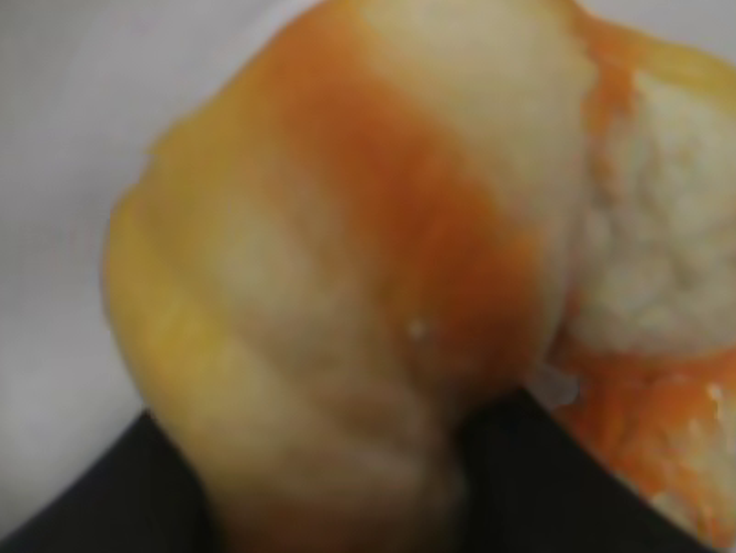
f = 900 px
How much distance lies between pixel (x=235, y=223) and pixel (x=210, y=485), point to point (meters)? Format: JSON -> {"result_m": 0.024}
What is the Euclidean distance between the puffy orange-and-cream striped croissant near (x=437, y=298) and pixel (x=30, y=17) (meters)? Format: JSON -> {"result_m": 0.080}
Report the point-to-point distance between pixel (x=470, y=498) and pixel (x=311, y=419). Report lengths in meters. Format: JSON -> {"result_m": 0.020}
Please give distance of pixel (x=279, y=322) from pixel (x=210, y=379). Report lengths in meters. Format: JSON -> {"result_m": 0.008}
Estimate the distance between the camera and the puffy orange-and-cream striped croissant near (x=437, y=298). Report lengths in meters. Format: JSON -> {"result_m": 0.081}
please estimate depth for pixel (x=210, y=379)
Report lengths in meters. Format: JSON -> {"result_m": 0.080}
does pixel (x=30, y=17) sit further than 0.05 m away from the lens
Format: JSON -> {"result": true}
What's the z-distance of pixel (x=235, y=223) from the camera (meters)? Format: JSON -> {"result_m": 0.081}
